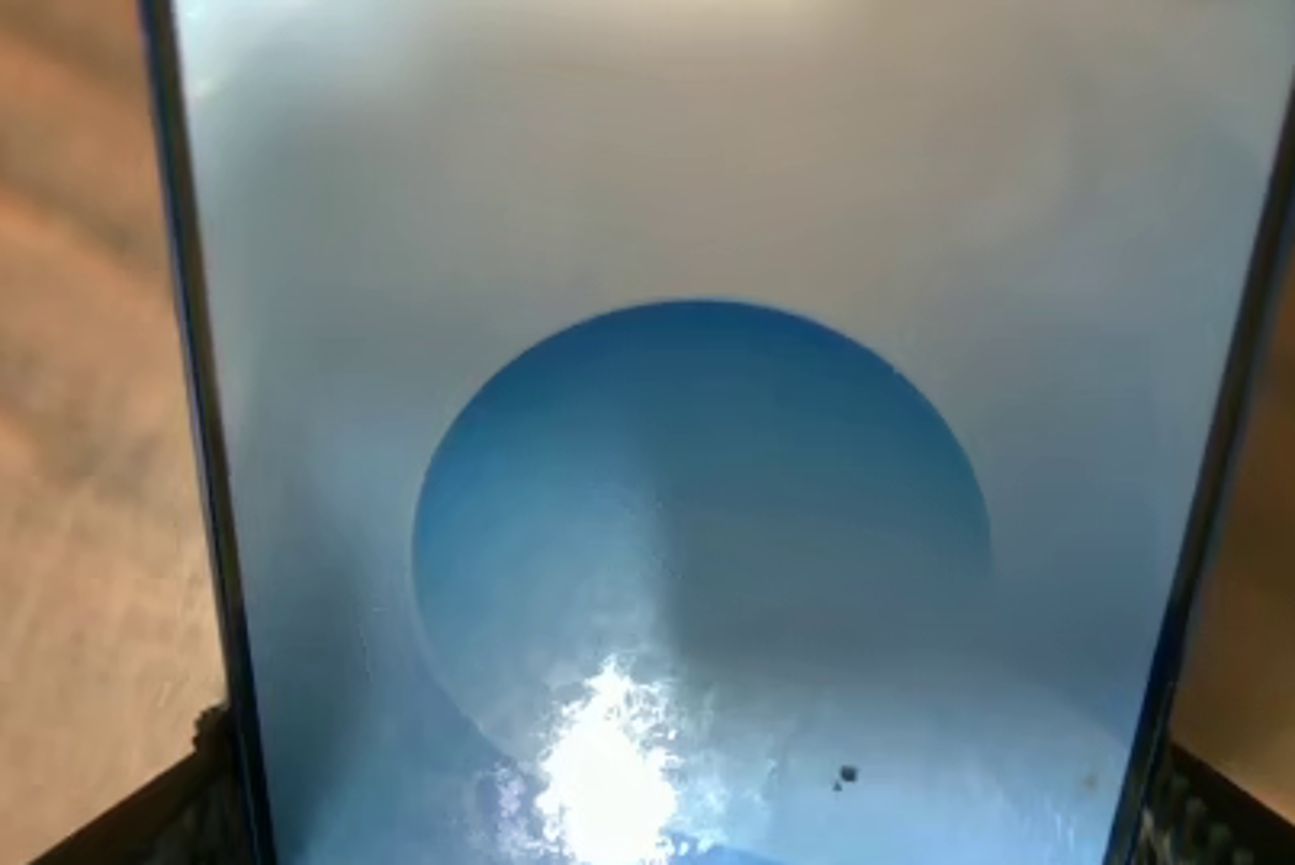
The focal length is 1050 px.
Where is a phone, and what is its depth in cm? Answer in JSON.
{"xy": [734, 181], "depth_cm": 6.8}
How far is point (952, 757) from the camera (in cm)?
8.4
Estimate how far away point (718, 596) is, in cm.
7.8
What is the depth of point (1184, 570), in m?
0.08
